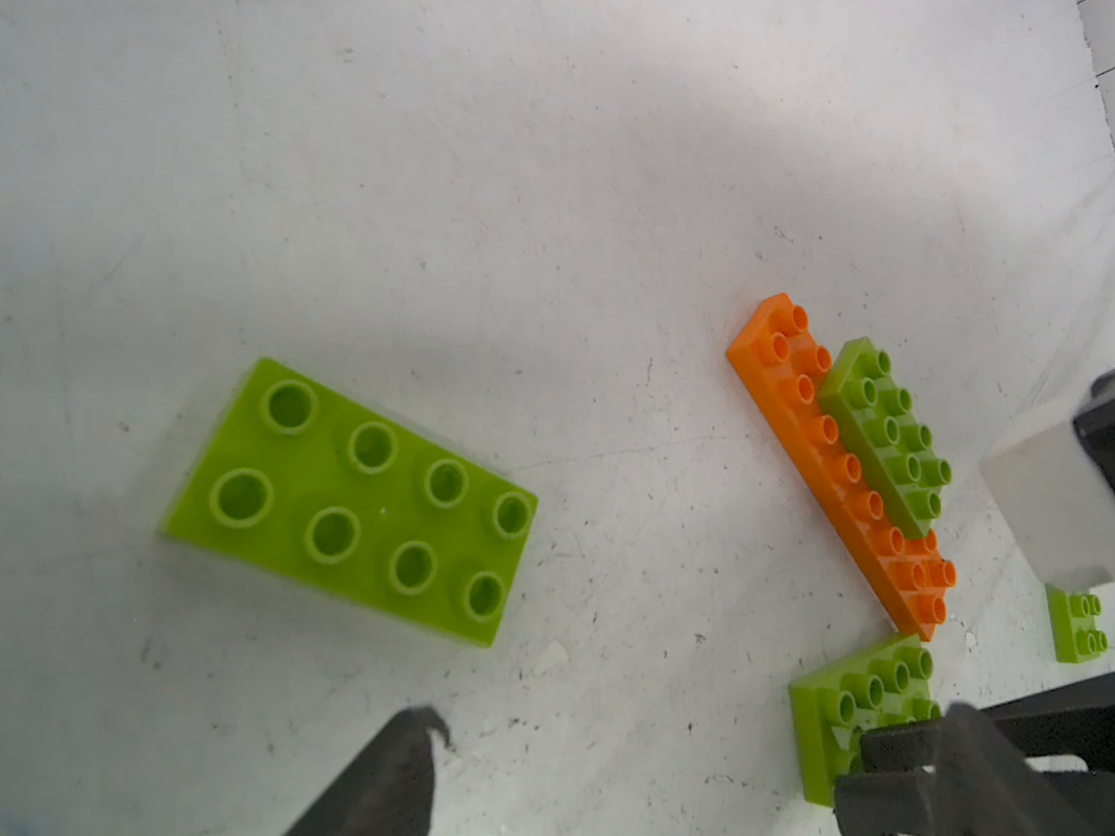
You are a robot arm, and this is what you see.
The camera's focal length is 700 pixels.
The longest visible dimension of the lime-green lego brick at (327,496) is 6.3 cm.
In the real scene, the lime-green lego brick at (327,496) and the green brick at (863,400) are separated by 16.9 cm, point to point.
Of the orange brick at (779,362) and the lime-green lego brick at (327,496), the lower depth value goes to the lime-green lego brick.
